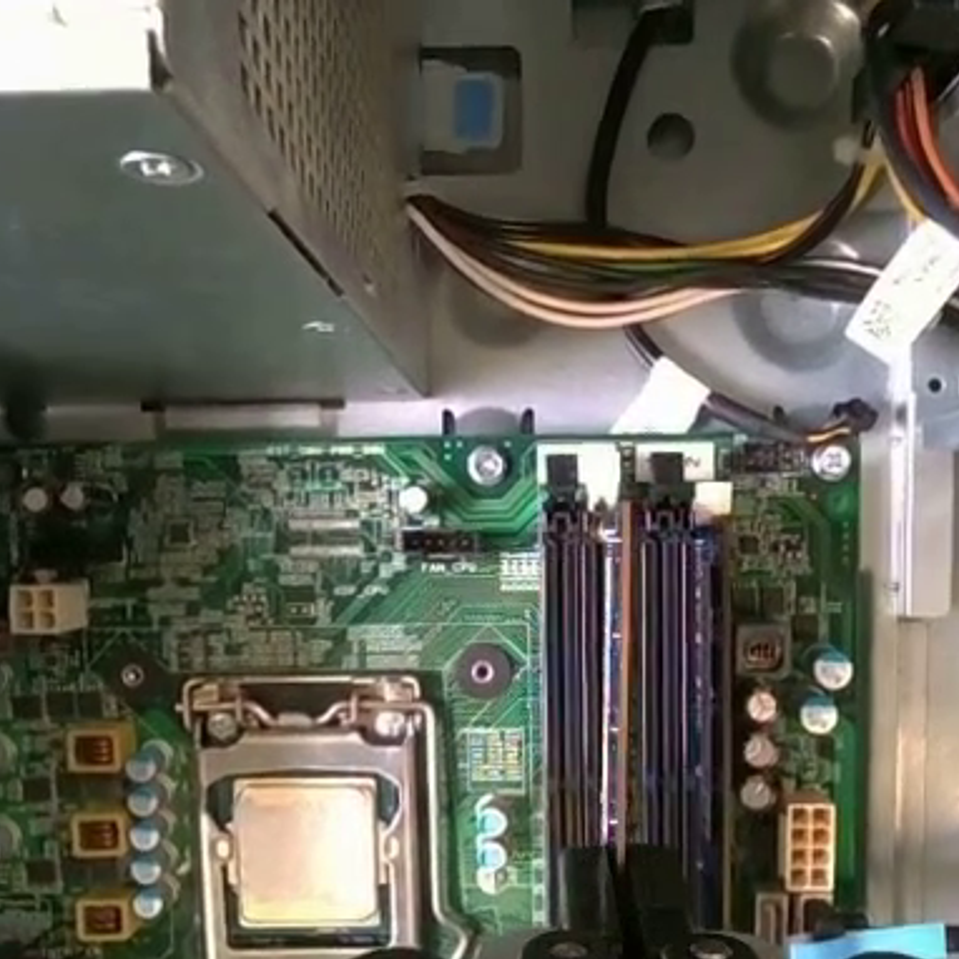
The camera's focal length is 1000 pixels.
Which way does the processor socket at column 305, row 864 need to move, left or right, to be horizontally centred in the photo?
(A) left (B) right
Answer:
(B)
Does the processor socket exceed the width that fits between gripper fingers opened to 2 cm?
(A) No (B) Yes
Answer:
(B)
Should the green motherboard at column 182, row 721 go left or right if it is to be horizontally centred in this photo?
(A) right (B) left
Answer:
(A)
